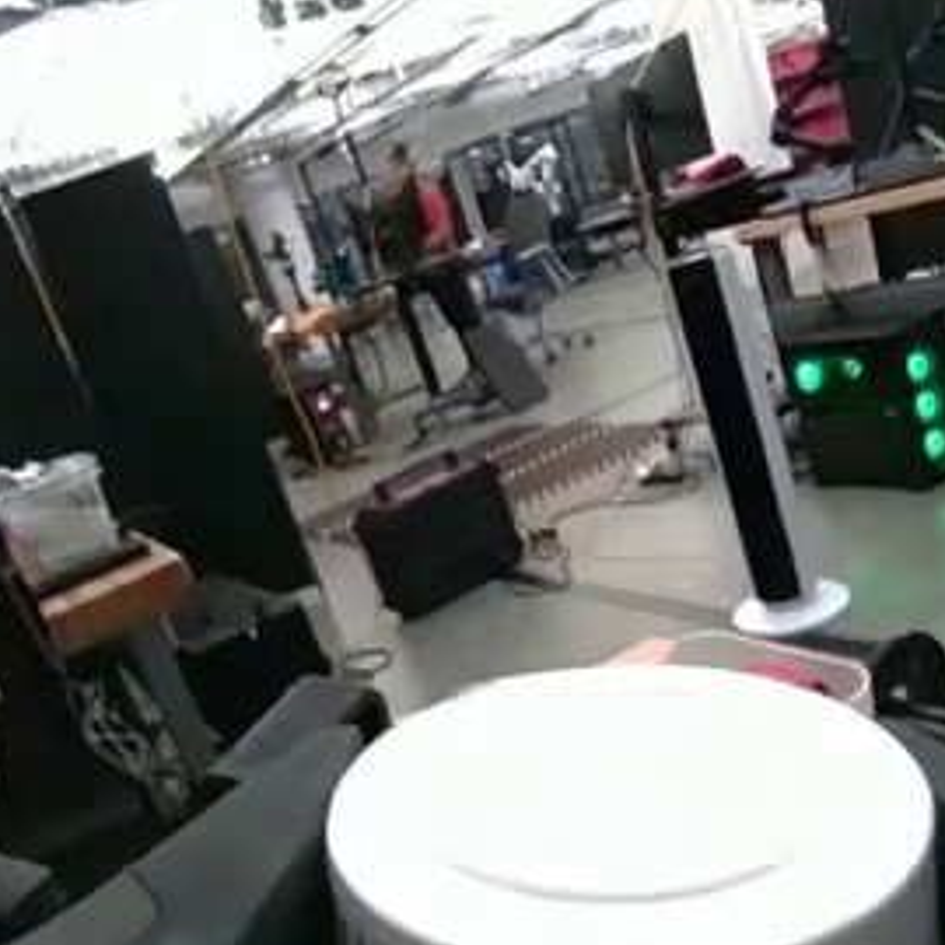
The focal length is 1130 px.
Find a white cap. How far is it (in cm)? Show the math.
Pixel: (638, 901)
Opposite edges: (341, 906), (932, 906)
Span in pixels = 932 - 341 = 591 px
Physical span ≈ 4.0 cm
Distance = focal length * physical span / span in pixels = 1130 * 4.0 / 591 = 7.6 cm
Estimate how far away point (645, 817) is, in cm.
8.3
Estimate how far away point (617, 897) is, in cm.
7.5
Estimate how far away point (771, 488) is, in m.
3.102
